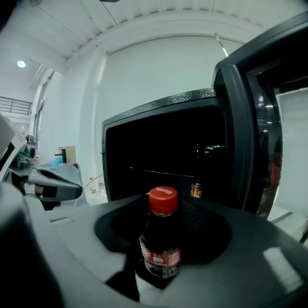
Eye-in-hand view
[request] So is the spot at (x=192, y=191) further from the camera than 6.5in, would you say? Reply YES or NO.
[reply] YES
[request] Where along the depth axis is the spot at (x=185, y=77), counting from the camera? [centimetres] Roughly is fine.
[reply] 70cm
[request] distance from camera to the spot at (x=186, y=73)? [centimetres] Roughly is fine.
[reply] 69cm
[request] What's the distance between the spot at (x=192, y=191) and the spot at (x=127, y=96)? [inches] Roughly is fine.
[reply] 43in
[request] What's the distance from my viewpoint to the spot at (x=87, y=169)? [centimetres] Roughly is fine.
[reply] 103cm
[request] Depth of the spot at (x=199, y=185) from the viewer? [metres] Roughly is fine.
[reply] 0.37m
